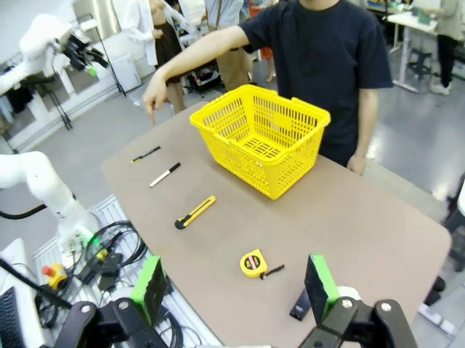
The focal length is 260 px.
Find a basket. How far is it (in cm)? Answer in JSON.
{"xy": [264, 135], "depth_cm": 92.7}
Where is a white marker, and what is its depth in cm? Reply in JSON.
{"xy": [171, 170], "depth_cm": 91.5}
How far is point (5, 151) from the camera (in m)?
3.06
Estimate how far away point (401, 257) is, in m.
0.54
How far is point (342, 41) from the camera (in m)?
0.64
